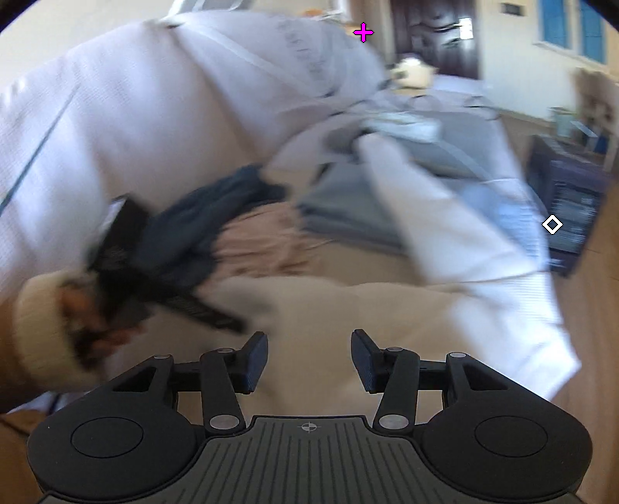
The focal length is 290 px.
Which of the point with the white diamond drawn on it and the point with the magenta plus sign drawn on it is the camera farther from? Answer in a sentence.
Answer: The point with the magenta plus sign drawn on it lies farther out.
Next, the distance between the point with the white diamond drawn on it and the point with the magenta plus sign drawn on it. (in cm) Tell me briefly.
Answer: Close to 133.4 cm.
